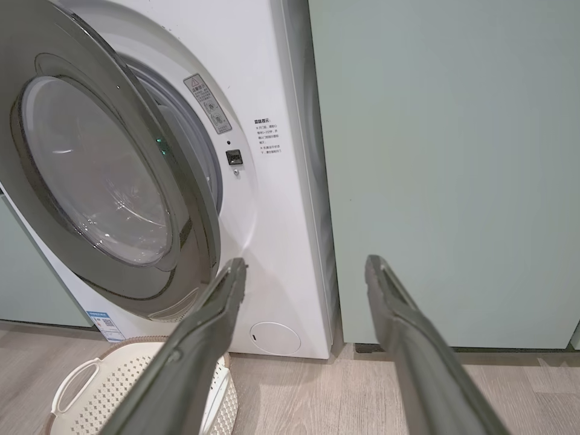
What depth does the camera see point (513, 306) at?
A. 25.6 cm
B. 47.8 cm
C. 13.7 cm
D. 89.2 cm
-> B
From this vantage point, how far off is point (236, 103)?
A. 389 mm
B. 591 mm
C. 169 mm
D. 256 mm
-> A
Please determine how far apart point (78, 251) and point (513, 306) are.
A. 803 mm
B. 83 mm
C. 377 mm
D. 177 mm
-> A
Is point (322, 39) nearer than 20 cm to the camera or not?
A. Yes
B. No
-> B
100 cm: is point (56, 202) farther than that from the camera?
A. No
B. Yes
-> A
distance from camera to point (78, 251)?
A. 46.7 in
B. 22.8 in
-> B
